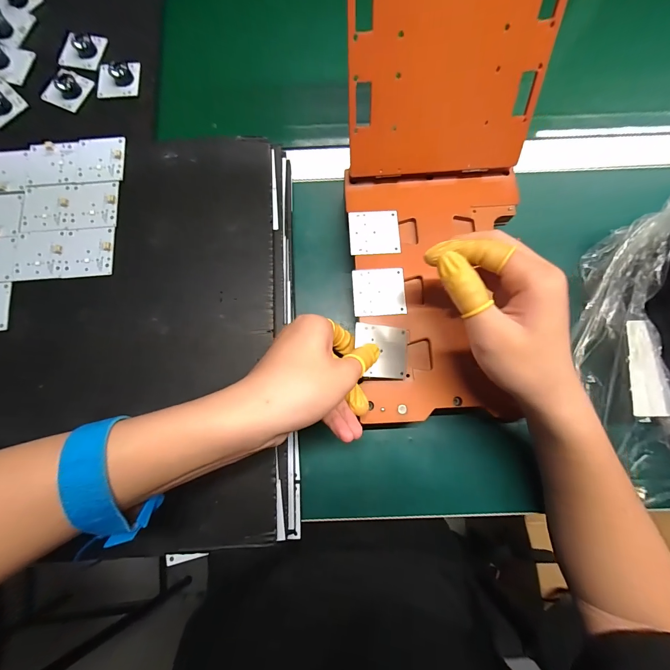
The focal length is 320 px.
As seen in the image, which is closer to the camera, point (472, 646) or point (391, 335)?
point (391, 335)

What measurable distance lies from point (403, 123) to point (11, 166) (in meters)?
0.365

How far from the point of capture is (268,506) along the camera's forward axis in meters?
0.243

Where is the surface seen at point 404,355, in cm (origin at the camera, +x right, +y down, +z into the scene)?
(6.1, 1.8, 27.7)

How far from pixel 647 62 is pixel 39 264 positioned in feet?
4.164

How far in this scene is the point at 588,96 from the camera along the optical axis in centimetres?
86.3

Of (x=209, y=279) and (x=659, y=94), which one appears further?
(x=659, y=94)

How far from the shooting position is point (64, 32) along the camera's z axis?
0.364 meters

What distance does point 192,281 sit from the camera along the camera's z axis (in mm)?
275

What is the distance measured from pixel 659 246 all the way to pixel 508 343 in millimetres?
196

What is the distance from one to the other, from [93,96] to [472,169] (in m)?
0.426

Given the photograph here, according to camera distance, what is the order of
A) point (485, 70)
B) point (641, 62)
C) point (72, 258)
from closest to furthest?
point (485, 70)
point (72, 258)
point (641, 62)

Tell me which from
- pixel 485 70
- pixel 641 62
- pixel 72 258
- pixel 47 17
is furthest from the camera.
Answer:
pixel 641 62

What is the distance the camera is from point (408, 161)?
295 mm

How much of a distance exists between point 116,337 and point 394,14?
33.1 cm

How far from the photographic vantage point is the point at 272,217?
294 millimetres

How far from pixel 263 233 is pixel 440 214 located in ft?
0.563

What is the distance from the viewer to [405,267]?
0.296m

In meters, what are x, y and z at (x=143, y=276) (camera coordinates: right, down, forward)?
(-0.167, -0.051, 0.276)

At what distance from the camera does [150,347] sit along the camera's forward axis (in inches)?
10.48

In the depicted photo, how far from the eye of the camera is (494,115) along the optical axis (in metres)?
0.275

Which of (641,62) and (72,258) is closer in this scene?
(72,258)

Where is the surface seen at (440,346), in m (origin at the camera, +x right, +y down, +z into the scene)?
(0.094, 0.011, 0.282)
